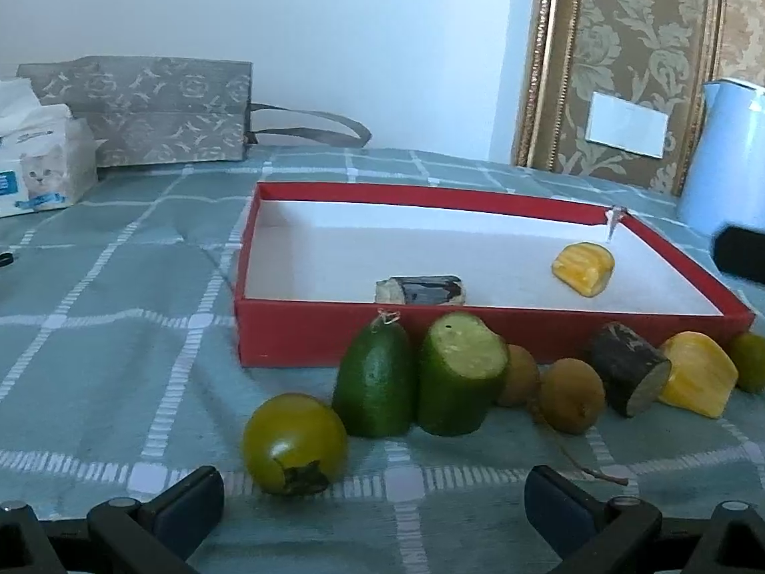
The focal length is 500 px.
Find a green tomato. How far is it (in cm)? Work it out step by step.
Position in the image: (294, 443)
Opposite edges: (241, 444), (347, 444)
Span in pixels = 347 - 241 = 106 px
True span: about 3.4 cm
Distance from the camera = focal length * true span / span in pixels = 500 * 3.4 / 106 = 16.0 cm
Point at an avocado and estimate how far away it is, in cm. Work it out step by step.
Position in the image: (373, 378)
Opposite edges: (370, 438), (383, 311)
Span in pixels = sqrt((383 - 370)^2 + (438 - 311)^2) = 128 px
True span: about 4.8 cm
Distance from the camera = focal length * true span / span in pixels = 500 * 4.8 / 128 = 18.8 cm
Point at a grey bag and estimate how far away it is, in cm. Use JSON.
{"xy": [161, 112], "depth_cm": 47.3}
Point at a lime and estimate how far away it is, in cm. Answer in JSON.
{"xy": [750, 362], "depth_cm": 23.7}
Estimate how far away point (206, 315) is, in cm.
25.5
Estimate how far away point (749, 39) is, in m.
0.686
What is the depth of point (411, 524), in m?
0.158
